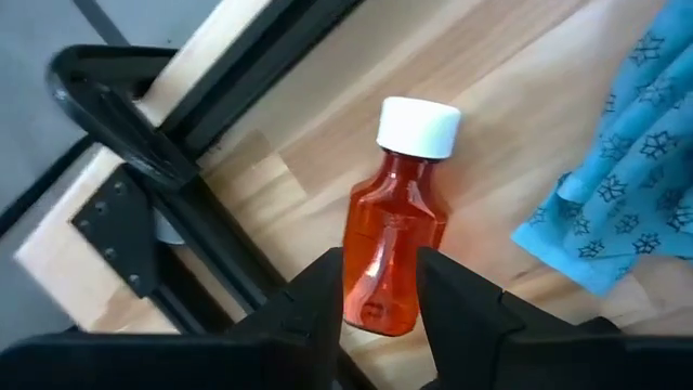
So how far away from us is the spot at pixel (x=282, y=18) in this picture, in meters? Round it. Answer: approx. 0.14 m
Can you tell how far the spot at pixel (x=337, y=296) is from the camera, in meters? Round it. Answer: approx. 0.09 m
camera to the spot at pixel (x=499, y=59) distance pls
Use meters. Round it. Answer: approx. 0.14 m
What distance separates the spot at pixel (x=571, y=63) from the camera, in meters? Round it. Answer: approx. 0.13 m
The spot at pixel (x=571, y=63) from the spot at pixel (x=569, y=263), distance, in meters? Round it. Answer: approx. 0.08 m
Looking at this photo, would you say the spot at pixel (x=69, y=193) is nearer to the camera than the spot at pixel (x=259, y=21)? Write 1 for yes and 0 for no. Answer: 0
